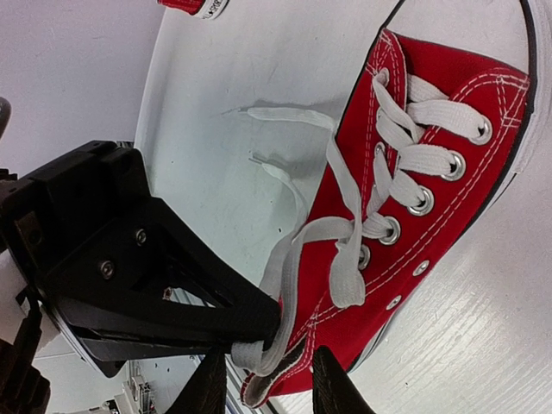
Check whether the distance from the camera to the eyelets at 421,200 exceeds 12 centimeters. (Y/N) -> N
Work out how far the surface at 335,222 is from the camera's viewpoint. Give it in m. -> 0.112 meters from the camera.
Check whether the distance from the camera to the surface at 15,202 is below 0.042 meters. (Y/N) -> N
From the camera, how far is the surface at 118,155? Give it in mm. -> I'd estimate 113 millimeters.
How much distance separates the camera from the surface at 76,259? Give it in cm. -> That's 9.3 centimeters.
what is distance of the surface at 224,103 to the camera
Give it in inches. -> The camera is 11.2 inches from the surface at 224,103.
